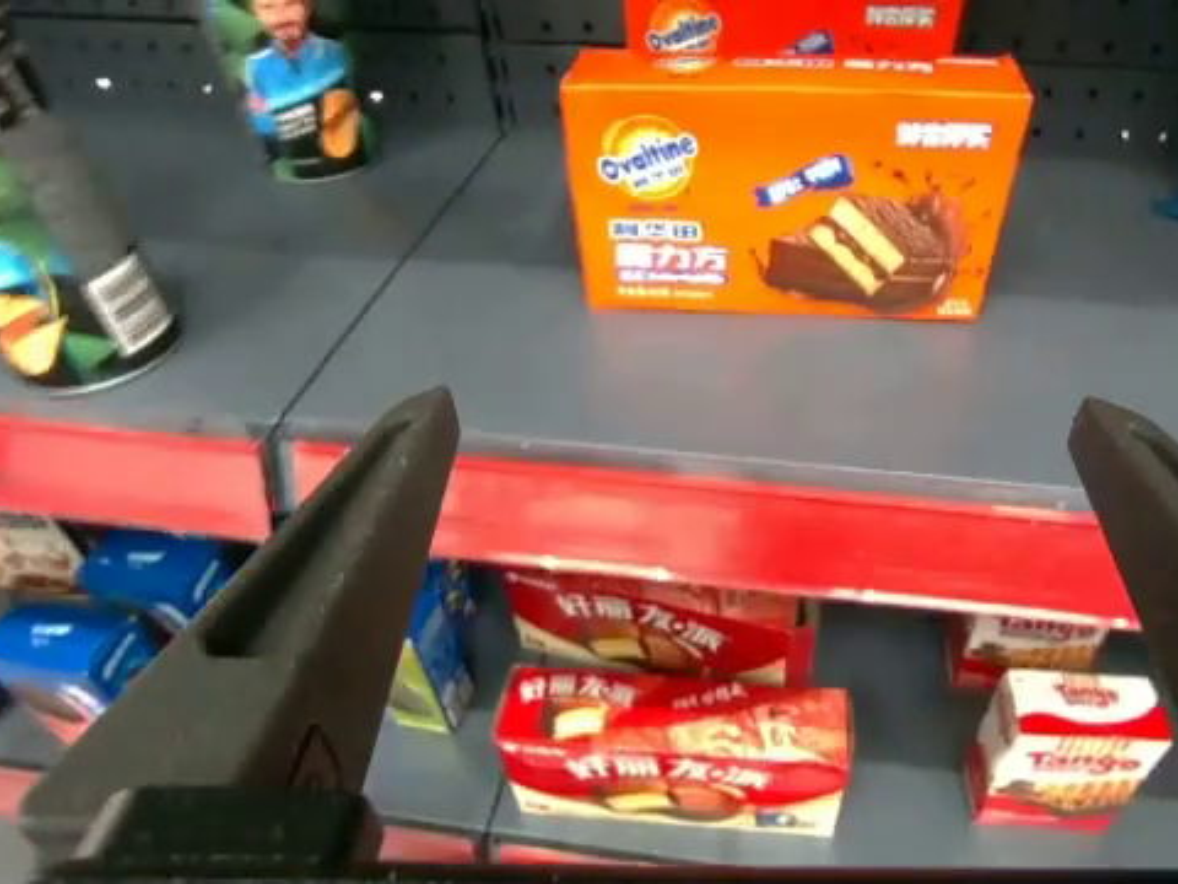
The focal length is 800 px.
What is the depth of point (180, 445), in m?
0.315
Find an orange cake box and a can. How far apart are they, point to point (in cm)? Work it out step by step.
Orange cake box: at (791, 182), depth: about 31.7 cm
Can: at (278, 38), depth: about 41.0 cm
Difference in the image plane: about 27.6 cm
Depth difference = 41.0 - 31.7 = 9.3 cm
Straight-line distance = sqrt(difference in the image plane^2 + depth difference^2) = sqrt(27.6^2 + 9.3^2) = 29.1 cm
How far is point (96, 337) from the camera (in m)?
0.318
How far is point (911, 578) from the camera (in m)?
0.294
